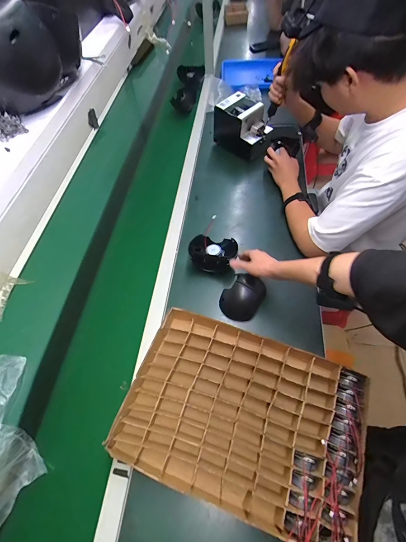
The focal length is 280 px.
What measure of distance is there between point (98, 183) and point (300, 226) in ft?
2.53

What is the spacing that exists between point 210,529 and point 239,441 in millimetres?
160

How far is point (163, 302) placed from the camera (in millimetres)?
743

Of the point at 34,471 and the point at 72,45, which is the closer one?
the point at 72,45

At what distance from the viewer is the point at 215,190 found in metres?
0.99

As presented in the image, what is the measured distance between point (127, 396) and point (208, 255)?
1.281 feet

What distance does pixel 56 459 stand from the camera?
0.59 metres

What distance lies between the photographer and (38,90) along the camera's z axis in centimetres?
29.4

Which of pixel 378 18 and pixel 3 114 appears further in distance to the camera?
pixel 378 18

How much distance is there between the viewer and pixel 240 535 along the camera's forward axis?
0.52 m

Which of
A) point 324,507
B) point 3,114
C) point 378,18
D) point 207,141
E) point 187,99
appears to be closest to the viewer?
point 3,114

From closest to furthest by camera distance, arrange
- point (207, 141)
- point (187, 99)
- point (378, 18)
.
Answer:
point (378, 18)
point (207, 141)
point (187, 99)

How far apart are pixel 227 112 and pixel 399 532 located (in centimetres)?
108.0

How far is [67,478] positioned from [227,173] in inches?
39.09

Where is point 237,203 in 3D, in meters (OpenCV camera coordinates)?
(0.117, -0.229, 0.946)

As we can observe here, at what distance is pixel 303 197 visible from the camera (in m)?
0.87

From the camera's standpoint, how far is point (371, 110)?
653 mm

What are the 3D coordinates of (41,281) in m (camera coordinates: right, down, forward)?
(-0.523, 0.033, 0.896)

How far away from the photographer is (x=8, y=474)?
0.55 m

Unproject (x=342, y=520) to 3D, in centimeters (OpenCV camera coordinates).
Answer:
(23.2, 41.5, 46.1)

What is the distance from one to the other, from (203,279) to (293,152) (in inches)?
23.14

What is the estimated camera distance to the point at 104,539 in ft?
1.66

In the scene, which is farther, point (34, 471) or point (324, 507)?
point (34, 471)
